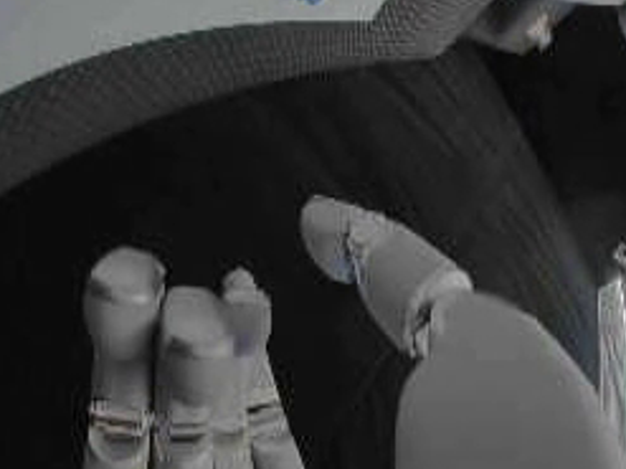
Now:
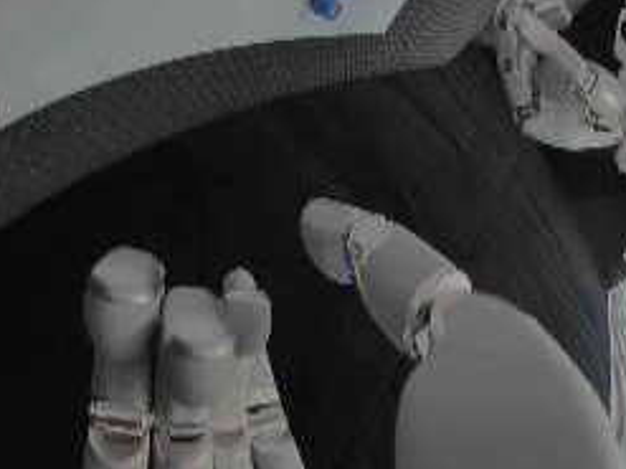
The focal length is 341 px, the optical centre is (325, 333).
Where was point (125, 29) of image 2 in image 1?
[99, 7]
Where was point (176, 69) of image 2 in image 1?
[153, 51]
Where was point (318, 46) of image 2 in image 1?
[301, 32]
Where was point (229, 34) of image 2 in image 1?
[208, 15]
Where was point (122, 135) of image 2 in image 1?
[99, 118]
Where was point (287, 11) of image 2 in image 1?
out of view
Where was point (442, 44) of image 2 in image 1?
[431, 36]
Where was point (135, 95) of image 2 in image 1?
[112, 76]
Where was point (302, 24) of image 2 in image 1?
[284, 6]
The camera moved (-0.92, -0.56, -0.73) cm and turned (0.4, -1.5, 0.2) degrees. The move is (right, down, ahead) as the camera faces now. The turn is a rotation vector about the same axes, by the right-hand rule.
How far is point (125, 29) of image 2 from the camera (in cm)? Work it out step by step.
Same point in image 1: (99, 7)
Lens distortion: too large to triangulate
Depth by eye ~ 13.5 cm
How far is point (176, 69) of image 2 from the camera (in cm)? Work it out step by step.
Same point in image 1: (153, 51)
Lens distortion: too large to triangulate
Depth by eye ~ 19.1 cm
